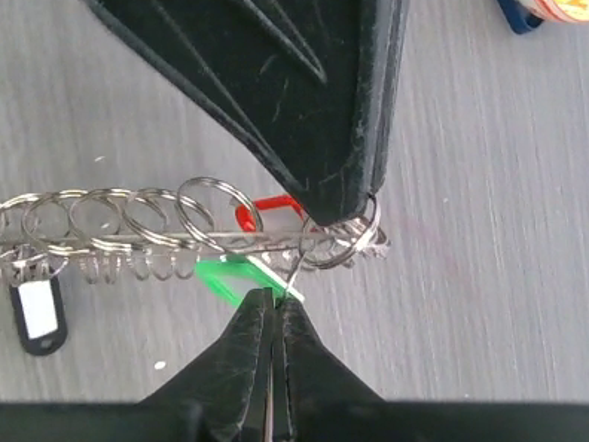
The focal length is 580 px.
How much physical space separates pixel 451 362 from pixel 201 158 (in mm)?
251

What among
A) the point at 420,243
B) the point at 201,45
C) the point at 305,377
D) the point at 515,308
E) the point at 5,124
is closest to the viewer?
the point at 305,377

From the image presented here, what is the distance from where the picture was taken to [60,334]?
279 mm

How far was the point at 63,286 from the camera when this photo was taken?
283mm

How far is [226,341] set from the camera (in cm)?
10.7

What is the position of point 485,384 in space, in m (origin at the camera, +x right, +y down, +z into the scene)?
(0.153, 0.132, 0.466)

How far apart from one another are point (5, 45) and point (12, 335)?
0.137 meters

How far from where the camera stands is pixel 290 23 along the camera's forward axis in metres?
0.110

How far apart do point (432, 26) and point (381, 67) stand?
36.4cm

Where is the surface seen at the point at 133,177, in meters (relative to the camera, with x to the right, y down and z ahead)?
(-0.085, -0.023, 0.306)

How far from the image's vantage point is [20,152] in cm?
27.5

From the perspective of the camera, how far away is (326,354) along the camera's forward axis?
0.101 metres

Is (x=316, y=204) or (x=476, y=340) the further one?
(x=476, y=340)

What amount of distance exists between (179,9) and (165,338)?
0.755 ft

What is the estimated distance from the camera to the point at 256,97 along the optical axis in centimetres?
12.1

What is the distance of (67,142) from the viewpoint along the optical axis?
0.945ft

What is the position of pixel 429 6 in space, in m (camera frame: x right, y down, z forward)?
(0.102, -0.162, 0.447)

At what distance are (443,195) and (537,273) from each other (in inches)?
5.35

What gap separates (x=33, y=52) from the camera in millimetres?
281

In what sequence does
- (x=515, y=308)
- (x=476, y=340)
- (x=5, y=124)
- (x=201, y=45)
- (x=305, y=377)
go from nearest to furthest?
(x=305, y=377) < (x=201, y=45) < (x=5, y=124) < (x=476, y=340) < (x=515, y=308)

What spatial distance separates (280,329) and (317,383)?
2.8cm

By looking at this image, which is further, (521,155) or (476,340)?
(521,155)

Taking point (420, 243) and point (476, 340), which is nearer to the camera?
point (420, 243)
